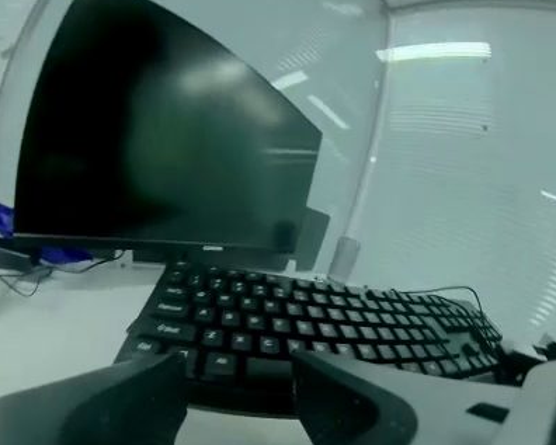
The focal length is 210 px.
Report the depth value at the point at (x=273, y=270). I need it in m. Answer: Approximately 0.710m.
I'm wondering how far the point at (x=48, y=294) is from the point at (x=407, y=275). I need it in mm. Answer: Approximately 1083mm.
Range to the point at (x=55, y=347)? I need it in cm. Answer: Approximately 14.1cm.
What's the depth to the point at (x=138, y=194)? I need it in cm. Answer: Approximately 25.8cm.
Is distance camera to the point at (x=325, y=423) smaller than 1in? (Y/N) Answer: N.
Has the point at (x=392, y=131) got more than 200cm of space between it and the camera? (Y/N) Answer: N.
